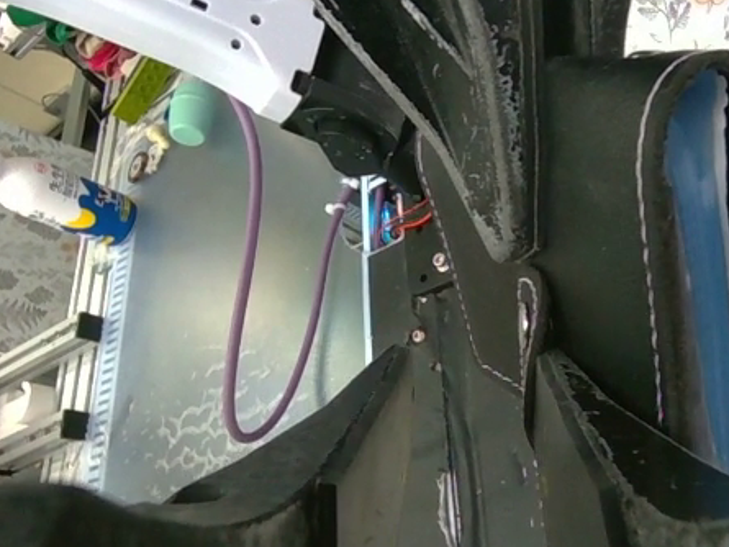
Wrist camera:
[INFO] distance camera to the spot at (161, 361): 71.3 cm
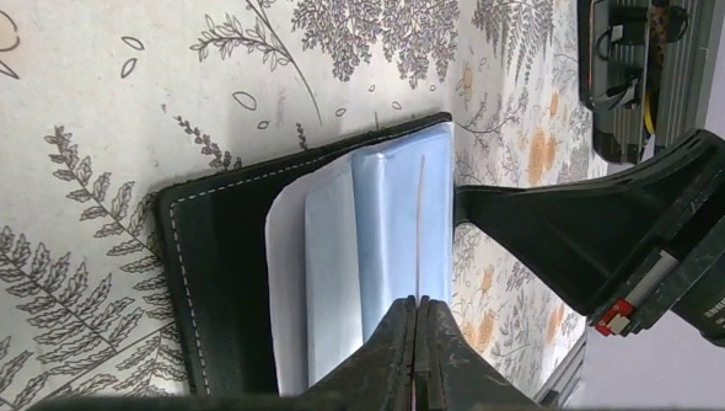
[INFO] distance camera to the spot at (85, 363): 12.1 cm
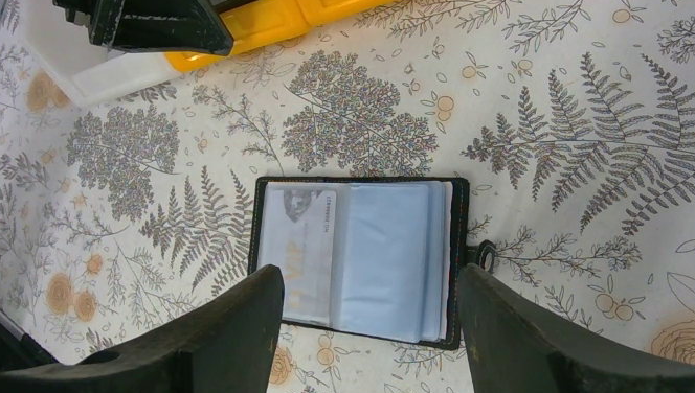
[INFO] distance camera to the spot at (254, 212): 34.0 cm
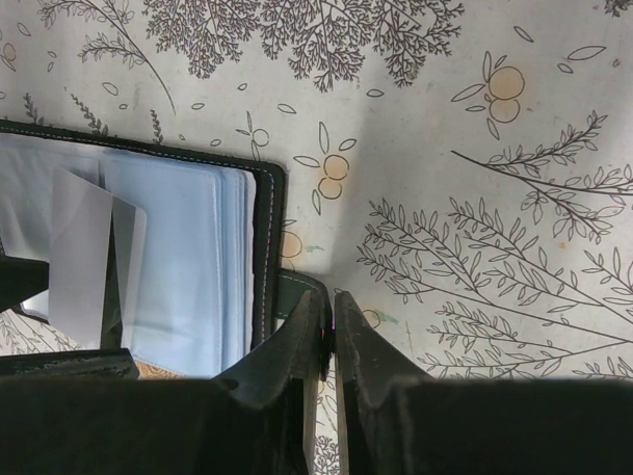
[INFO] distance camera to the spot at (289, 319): 11.5 cm
